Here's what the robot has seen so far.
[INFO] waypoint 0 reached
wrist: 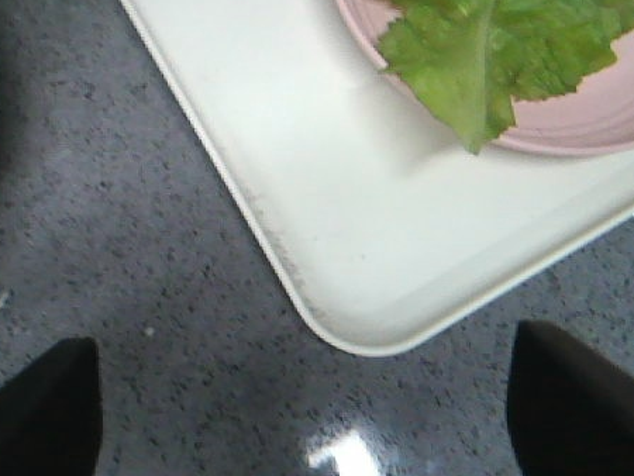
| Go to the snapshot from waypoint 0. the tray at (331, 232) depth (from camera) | 28 centimeters |
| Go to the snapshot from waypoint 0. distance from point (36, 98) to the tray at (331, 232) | 13 centimeters |
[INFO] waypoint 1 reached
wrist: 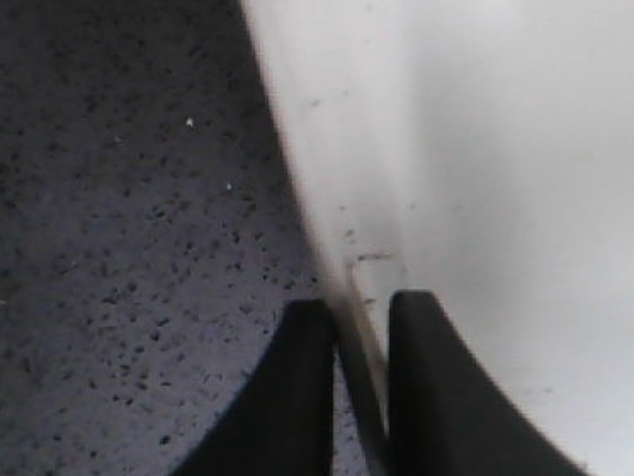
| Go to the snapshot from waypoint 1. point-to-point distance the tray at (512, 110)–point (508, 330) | 4 centimeters |
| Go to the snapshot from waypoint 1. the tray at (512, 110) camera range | 14 centimeters |
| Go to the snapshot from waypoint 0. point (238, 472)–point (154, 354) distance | 5 centimeters |
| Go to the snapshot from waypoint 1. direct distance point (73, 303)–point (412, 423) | 16 centimeters |
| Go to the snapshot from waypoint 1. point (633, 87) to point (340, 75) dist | 5 centimeters |
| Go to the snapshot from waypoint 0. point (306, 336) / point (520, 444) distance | 16 centimeters |
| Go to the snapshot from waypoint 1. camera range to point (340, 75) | 13 centimeters |
